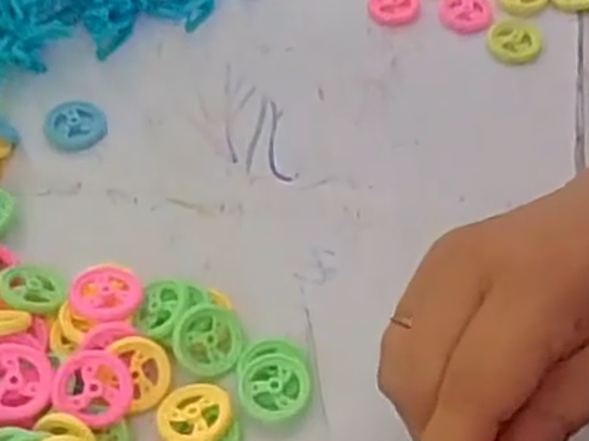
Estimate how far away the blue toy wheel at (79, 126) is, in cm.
41.9
